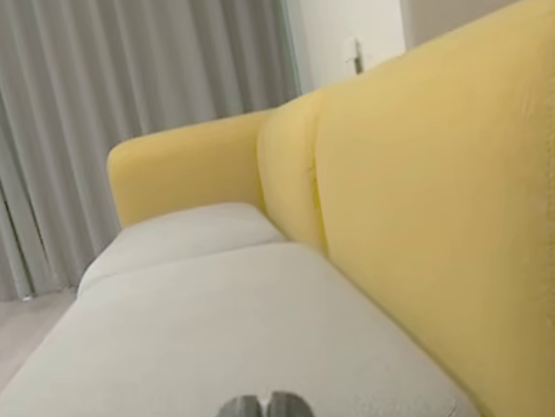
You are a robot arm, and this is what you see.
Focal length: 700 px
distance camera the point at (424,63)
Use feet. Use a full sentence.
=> Looking through the camera, the point at (424,63) is about 3.0 ft away.
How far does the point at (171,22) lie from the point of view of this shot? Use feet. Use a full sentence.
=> The depth of the point at (171,22) is 12.2 ft.
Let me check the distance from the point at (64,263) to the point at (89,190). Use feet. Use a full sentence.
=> The point at (64,263) and the point at (89,190) sit about 1.3 ft from each other.
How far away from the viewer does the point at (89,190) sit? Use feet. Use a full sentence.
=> In this image, the depth of the point at (89,190) is roughly 12.1 ft.
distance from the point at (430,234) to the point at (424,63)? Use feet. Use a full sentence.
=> The distance separating the point at (430,234) and the point at (424,63) is roughly 0.7 ft.
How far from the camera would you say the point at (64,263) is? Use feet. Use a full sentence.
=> In camera coordinates, the point at (64,263) has a depth of 12.1 ft.
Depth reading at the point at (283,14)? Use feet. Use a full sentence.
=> The estimated depth of the point at (283,14) from the camera is 12.4 ft.
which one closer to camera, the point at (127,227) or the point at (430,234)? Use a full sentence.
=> Depth-wise, of the point at (127,227) and the point at (430,234), the nearer is the point at (430,234).
